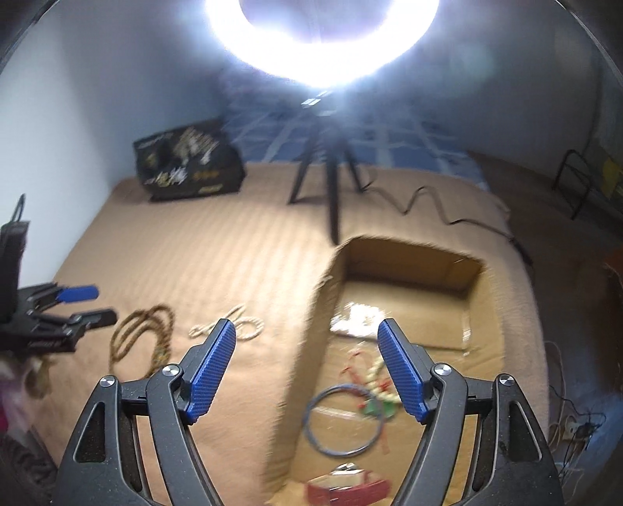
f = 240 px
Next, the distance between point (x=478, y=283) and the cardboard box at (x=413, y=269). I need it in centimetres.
8.1 centimeters
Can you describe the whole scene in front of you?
A bed with a tan striped cover has a cardboard box holding a few small items, including a blue ring and some beads. A lit ring light on a black tripod stands behind it, with a black bag to the left. Gripper fingers with blue pads reach in from the bottom, and another dark device with a blue pad is at the left edge.
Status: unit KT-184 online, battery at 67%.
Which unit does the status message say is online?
KT-184
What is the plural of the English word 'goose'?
Geese.
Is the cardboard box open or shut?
Open.
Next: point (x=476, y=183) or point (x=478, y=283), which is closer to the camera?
Point (x=478, y=283)
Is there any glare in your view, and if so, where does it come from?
Yes, from the bright ring light.
